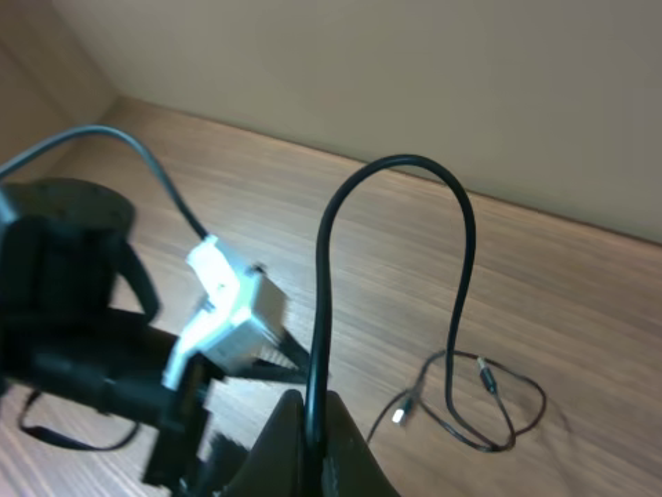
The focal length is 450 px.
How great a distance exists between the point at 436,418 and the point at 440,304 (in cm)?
13.0

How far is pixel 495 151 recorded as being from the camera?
0.528m

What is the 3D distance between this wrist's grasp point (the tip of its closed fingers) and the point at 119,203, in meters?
0.203

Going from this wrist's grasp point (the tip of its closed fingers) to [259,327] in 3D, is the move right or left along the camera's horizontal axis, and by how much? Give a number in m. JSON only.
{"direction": "left", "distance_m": 0.032}

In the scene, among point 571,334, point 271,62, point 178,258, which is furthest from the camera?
point 178,258

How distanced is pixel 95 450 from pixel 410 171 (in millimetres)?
550

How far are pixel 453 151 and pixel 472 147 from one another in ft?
0.090

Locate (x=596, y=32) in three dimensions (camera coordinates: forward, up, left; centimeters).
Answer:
(36.3, 17.3, -21.2)

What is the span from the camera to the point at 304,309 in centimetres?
57.5

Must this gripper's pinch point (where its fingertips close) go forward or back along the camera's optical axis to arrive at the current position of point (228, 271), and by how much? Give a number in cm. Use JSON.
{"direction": "forward", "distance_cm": 14.6}

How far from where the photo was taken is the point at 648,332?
1.539 feet

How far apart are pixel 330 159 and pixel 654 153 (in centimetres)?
40.6

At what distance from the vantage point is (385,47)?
0.481 metres

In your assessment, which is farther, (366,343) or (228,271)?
(366,343)

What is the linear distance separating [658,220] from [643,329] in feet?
0.391

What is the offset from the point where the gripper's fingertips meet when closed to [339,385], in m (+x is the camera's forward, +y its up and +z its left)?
(0.421, -0.123, -0.014)

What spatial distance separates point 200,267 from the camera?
25.3cm

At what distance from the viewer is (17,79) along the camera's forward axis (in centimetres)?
74.8

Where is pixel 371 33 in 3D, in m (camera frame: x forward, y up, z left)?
(0.476, 0.229, -0.043)

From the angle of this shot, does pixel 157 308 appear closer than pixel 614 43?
Yes

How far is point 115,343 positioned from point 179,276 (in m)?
0.405

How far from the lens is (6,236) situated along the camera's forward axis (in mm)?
205

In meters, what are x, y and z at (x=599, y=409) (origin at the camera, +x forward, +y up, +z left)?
(0.445, -0.157, -0.262)

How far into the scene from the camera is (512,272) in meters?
0.535

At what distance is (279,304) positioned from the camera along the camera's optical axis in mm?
252

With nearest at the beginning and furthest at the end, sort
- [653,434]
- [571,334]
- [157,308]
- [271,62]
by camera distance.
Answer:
[157,308]
[653,434]
[571,334]
[271,62]

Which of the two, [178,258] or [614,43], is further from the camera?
[178,258]
